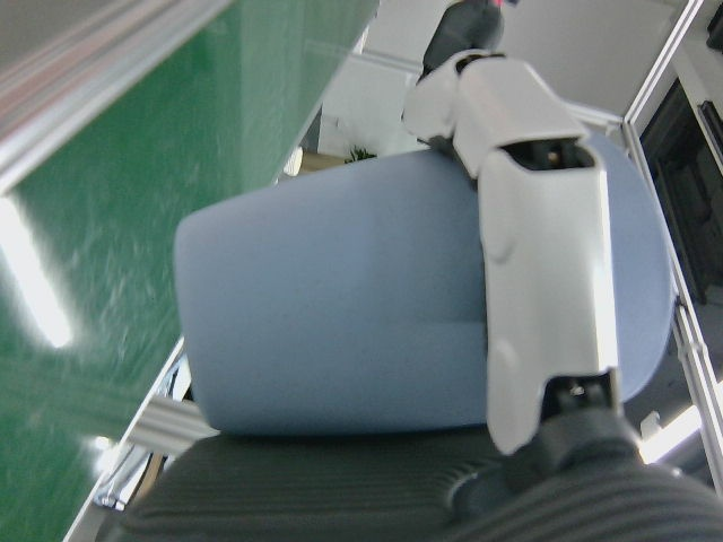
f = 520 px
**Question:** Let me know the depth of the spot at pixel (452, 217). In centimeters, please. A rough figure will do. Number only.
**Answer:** 14

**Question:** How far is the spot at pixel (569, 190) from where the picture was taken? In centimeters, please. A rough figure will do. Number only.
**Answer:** 11

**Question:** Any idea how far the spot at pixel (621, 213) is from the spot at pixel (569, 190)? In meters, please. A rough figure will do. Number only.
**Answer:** 0.10

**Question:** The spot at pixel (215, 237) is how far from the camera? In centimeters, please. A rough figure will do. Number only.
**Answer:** 19

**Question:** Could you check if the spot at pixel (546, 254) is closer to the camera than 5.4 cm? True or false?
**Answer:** false

